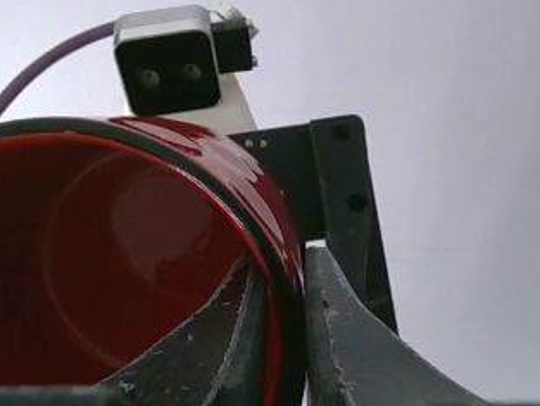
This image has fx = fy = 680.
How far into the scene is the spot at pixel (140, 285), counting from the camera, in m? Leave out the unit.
0.185
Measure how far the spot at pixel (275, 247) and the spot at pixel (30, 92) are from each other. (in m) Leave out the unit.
0.755
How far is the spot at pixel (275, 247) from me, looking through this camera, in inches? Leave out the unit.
4.9
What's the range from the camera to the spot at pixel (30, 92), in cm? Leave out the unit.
80.9
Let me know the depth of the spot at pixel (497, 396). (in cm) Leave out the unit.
79.6
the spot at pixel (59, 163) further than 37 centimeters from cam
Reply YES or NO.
NO
